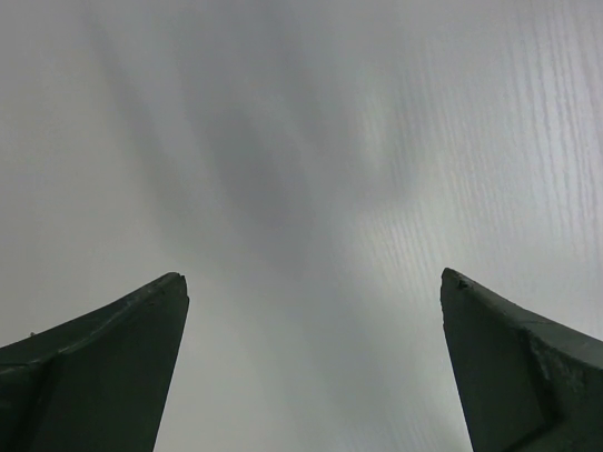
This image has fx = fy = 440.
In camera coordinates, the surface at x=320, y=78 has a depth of 21.5 cm.
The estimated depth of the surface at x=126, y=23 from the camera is 21.4 cm.
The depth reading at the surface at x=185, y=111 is 22.5 cm.
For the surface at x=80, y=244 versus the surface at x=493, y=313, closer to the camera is the surface at x=493, y=313.
